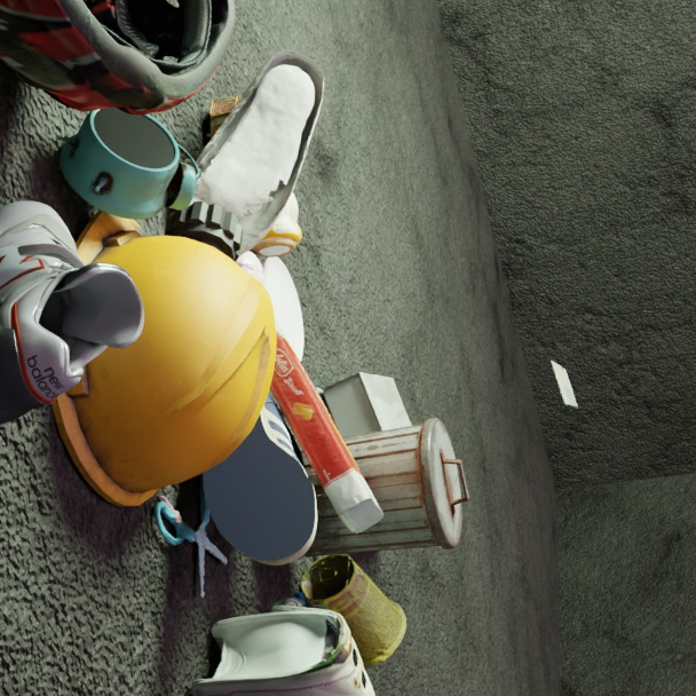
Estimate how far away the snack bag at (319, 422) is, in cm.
98.8
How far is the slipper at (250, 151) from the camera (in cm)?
102.6
